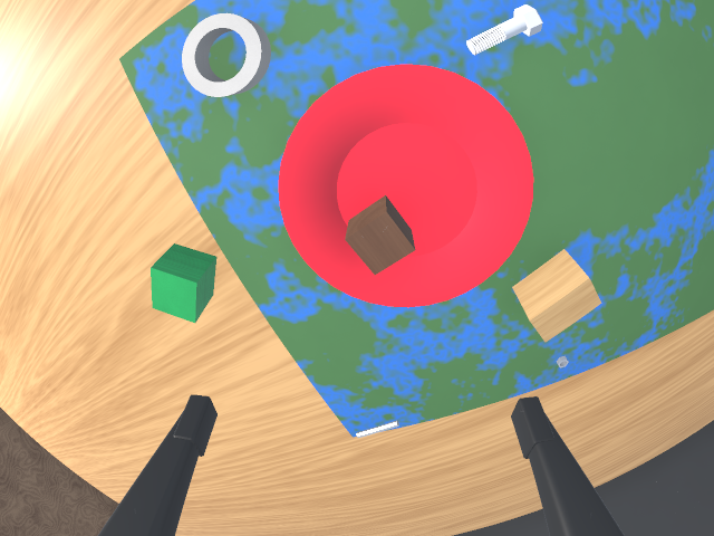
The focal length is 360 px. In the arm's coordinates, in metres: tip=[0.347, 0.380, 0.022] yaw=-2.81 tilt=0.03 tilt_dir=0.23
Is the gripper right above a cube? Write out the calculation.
Cube: pixel (379, 236)
Going straight down, the gripper lands at: (371, 253)
Offset right in the image: about 0.004 m
Offset up in the image: about 0.011 m
Image right, in the arm's axes = (cos(yaw), sin(yaw)) = (cos(-2.81), sin(-2.81)) = (-0.946, -0.326)
Image up, in the arm's axes = (-sin(yaw), cos(yaw)) = (0.326, -0.946)
Move = offset right * image right + offset up * image up = 0.004 * (-0.946, -0.326) + 0.011 * (0.326, -0.946) = (0.000, -0.012) m
New position = tip + move = (0.347, 0.380) + (0.000, -0.012) = (0.347, 0.368) m
Length of the move = sqrt(0.000^2 + (-0.012)^2) = 0.012 m
Lined up (within 0.02 m)? 0.012 < 0.02, so yes
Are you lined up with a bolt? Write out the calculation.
Bolt: pixel (519, 24)
Going straight down, the gripper lands at: (371, 253)
Offset right in the image: about 0.081 m
Offset up in the image: about 0.135 m
Image right, in the arm's axes = (cos(yaw), sin(yaw)) = (cos(-2.81), sin(-2.81)) = (-0.946, -0.326)
Image up, in the arm's axes = (-sin(yaw), cos(yaw)) = (0.326, -0.946)
Move = offset right * image right + offset up * image up = 0.081 * (-0.946, -0.326) + 0.135 * (0.326, -0.946) = (-0.033, -0.154) m
New position = tip + move = (0.347, 0.380) + (-0.033, -0.154) = (0.314, 0.226) m
Length of the move = sqrt((-0.033)^2 + (-0.154)^2) = 0.157 m
Lined up (within 0.02 m)? 0.157 >= 0.02, so no
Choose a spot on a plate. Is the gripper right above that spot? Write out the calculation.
Plate: pixel (421, 169)
Going straight down, the gripper lands at: (371, 253)
Offset right in the image: about 0.029 m
Offset up in the image: about 0.043 m
Image right, in the arm's axes = (cos(yaw), sin(yaw)) = (cos(-2.81), sin(-2.81)) = (-0.946, -0.326)
Image up, in the arm's axes = (-sin(yaw), cos(yaw)) = (0.326, -0.946)
Move = offset right * image right + offset up * image up = 0.029 * (-0.946, -0.326) + 0.043 * (0.326, -0.946) = (-0.013, -0.050) m
New position = tip + move = (0.347, 0.380) + (-0.013, -0.050) = (0.334, 0.330) m
Length of the move = sqrt((-0.013)^2 + (-0.050)^2) = 0.052 m
Lined up (within 0.02 m)? 0.052 >= 0.02, so no
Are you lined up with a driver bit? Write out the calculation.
Driver bit: pixel (377, 429)
Going straight down, the gripper lands at: (371, 253)
Offset right in the image: about 0.008 m
Offset up in the image: about -0.214 m
Image right, in the arm's axes = (cos(yaw), sin(yaw)) = (cos(-2.81), sin(-2.81)) = (-0.946, -0.326)
Image up, in the arm's axes = (-sin(yaw), cos(yaw)) = (0.326, -0.946)
Move = offset right * image right + offset up * image up = 0.008 * (-0.946, -0.326) + (-0.214) * (0.326, -0.946) = (-0.077, 0.200) m
New position = tip + move = (0.347, 0.380) + (-0.077, 0.200) = (0.270, 0.580) m
Length of the move = sqrt((-0.077)^2 + 0.200^2) = 0.214 m
Lined up (within 0.02 m)? 0.214 >= 0.02, so no
